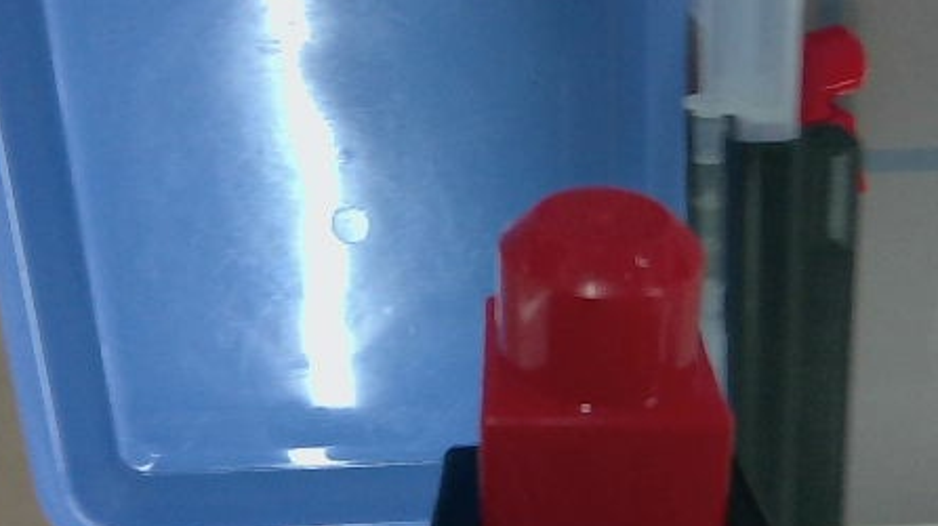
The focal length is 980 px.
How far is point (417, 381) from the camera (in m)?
0.42
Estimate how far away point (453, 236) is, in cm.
40.4
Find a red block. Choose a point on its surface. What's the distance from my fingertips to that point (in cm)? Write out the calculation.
Where the fingertips would meet: at (588, 505), depth ≈ 16.0 cm
Red block: at (604, 457), depth ≈ 12.1 cm
Forward = object depth - fingertip depth = 12.1 - 16.0 = -3.9 cm
Right of the fingertips ≈ -0.1 cm
Down from the fingertips ≈ -2.0 cm
Distance = sqrt(forward^2 + right^2 + down^2) = sqrt((-3.9)^2 + (-0.1)^2 + (-2.0)^2) = 4.4 cm
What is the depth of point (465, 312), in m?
0.41
